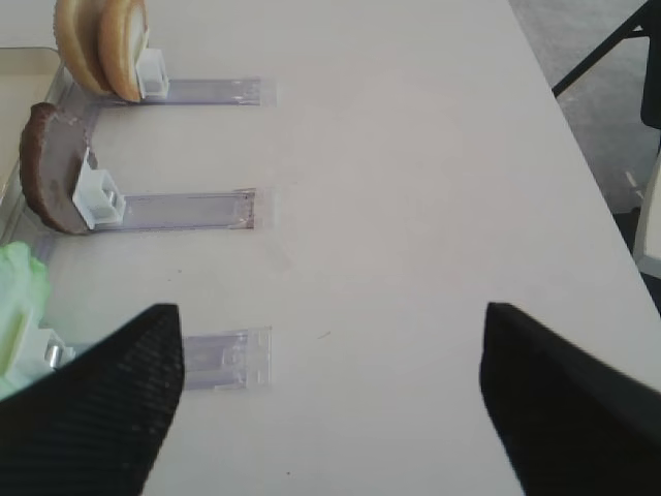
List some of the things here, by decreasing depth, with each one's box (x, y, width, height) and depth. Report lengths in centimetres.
- white plastic block: [135, 30, 34, 69], 46.6 cm
- toy burger bun: [54, 0, 58, 95], 40.3 cm
- toy burger bun: [98, 0, 49, 101], 40.3 cm
- white plastic block: [72, 148, 54, 81], 36.3 cm
- toy burger bun: [20, 102, 69, 133], 32.9 cm
- green toy lettuce: [0, 242, 51, 148], 29.2 cm
- white plastic block: [3, 314, 71, 76], 27.8 cm

